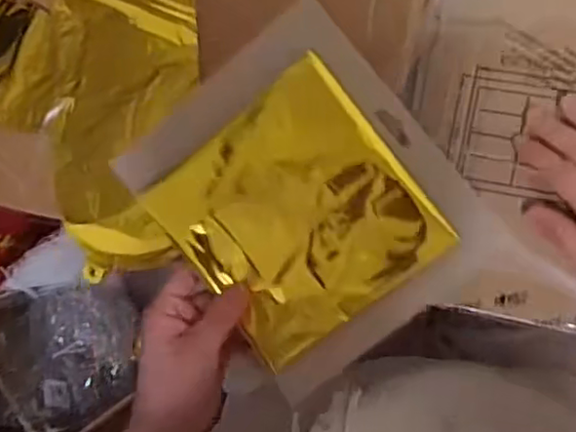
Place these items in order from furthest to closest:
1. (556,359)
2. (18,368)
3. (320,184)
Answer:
(18,368), (556,359), (320,184)

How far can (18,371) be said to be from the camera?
38.75 inches

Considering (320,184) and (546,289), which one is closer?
(320,184)

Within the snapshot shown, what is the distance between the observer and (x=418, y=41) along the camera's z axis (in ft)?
1.47

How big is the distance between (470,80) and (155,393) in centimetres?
29.2

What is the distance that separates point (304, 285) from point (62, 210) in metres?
0.19

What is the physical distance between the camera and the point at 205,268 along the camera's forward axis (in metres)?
0.41

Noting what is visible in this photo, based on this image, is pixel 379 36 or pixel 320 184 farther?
pixel 379 36

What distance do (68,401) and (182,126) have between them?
0.76 metres

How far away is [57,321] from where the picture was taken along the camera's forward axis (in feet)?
3.34

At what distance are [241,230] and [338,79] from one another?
4.37 inches

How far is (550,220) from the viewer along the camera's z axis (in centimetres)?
42.3

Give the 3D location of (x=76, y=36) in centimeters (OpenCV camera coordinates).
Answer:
(-15.5, -13.1, 46.7)

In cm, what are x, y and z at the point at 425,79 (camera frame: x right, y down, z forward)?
(9.3, -9.3, 44.5)

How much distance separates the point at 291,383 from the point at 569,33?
0.955 ft

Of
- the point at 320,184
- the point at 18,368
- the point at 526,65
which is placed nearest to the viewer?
the point at 320,184

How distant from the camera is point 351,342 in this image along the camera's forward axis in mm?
407

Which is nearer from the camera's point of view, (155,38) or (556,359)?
(155,38)

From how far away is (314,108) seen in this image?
0.40 meters

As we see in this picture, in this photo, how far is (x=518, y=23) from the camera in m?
0.44

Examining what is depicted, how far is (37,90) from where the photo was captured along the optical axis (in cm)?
47.2

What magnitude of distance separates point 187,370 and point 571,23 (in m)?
0.34

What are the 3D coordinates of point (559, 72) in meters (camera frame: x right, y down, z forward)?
(0.178, -0.094, 0.432)
